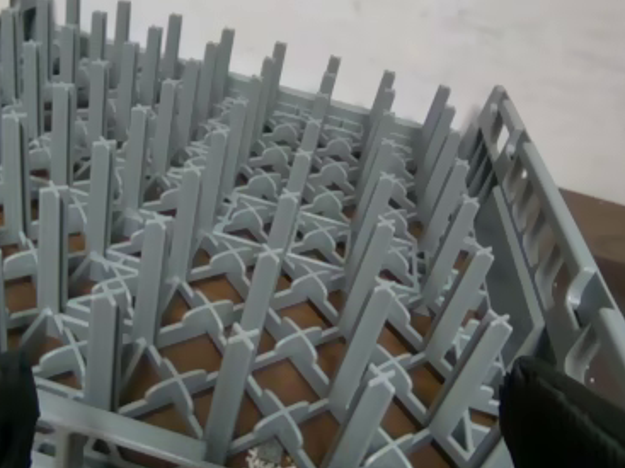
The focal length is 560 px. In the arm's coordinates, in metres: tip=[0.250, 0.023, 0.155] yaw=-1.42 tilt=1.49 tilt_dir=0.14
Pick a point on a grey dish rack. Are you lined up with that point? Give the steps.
Grey dish rack: pixel (254, 177)
Going straight down, the gripper lands: below the picture
Error right in the picture ~ 0.017 m
Error up in the picture ~ 0.322 m
Picture right, in the arm's axes = (cos(yaw), sin(yaw)) = (cos(-1.42), sin(-1.42)) = (0.150, -0.989)
Picture up, in the arm's axes = (-sin(yaw), cos(yaw)) = (0.989, 0.150)
Move = error right * picture right + error up * picture up = 0.017 * (0.150, -0.989) + 0.322 * (0.989, 0.150) = (0.321, 0.031) m
New position = tip + move = (0.250, 0.023) + (0.321, 0.031) = (0.571, 0.054) m
Length of the move = sqrt(0.321**2 + 0.031**2) = 0.322 m
Lined up (within 0.02 m)? 0.322 >= 0.02, so no
